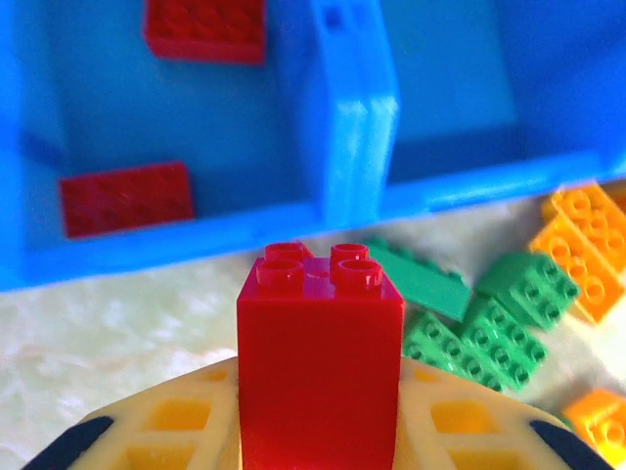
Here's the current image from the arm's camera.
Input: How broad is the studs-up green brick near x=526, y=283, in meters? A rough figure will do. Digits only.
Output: 0.05
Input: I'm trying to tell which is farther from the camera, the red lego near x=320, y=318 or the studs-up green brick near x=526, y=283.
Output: studs-up green brick
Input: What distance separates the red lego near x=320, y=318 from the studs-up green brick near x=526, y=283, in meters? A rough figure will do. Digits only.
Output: 0.18
